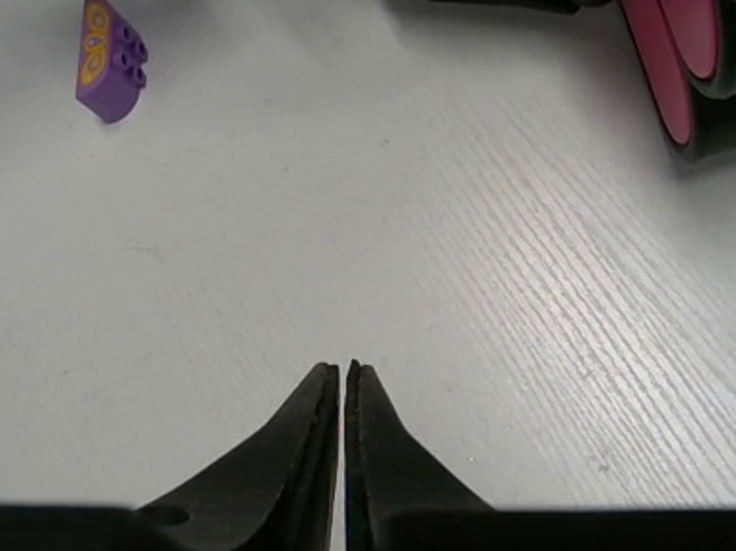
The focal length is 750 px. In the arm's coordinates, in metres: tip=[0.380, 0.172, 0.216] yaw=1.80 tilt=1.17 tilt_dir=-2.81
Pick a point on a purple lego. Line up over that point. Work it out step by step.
Purple lego: pixel (111, 84)
Going straight down, the gripper lands at: (458, 451)
Gap right in the image ≈ -0.180 m
Gap up in the image ≈ 0.192 m
Image right, in the arm's axes = (cos(yaw), sin(yaw)) = (cos(1.80), sin(1.80)) = (-0.227, 0.974)
Image up, in the arm's axes = (-sin(yaw), cos(yaw)) = (-0.974, -0.227)
Move = gap right * image right + gap up * image up = -0.180 * (-0.227, 0.974) + 0.192 * (-0.974, -0.227) = (-0.146, -0.219) m
New position = tip + move = (0.380, 0.172) + (-0.146, -0.219) = (0.234, -0.047) m
Distance to move = sqrt((-0.146)^2 + (-0.219)^2) = 0.263 m
Lined up before the move (within 0.02 m)? 0.263 >= 0.02, so no
